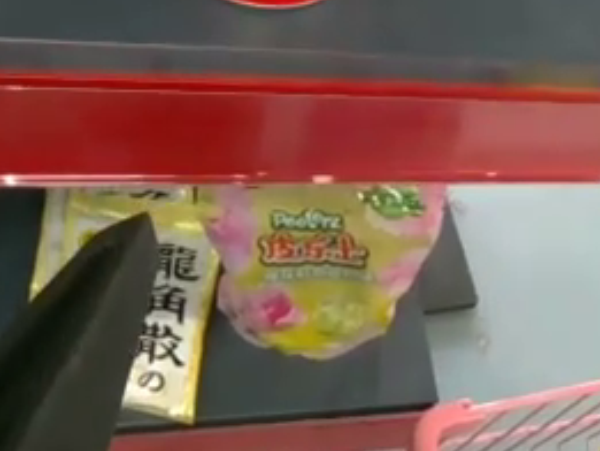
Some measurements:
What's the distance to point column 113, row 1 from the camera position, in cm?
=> Roughly 25.8 cm
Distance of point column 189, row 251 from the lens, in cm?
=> Roughly 65.7 cm
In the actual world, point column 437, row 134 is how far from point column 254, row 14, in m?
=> Roughly 0.075 m
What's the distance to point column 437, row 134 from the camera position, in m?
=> Roughly 0.271 m
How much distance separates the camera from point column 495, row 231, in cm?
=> Roughly 136.3 cm
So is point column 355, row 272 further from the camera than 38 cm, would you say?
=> Yes
